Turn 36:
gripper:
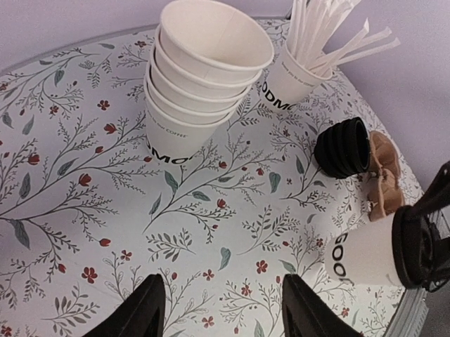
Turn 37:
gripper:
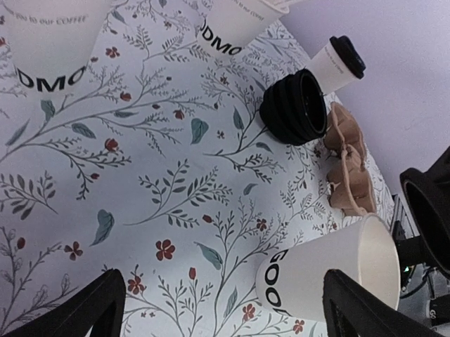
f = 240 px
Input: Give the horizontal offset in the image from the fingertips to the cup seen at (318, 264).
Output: right 6.4 cm
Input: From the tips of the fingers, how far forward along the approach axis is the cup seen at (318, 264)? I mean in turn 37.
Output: 3.9 cm
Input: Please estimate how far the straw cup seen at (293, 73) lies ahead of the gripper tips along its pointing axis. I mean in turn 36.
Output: 27.6 cm
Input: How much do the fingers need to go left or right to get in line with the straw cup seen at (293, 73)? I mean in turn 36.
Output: right 9.9 cm
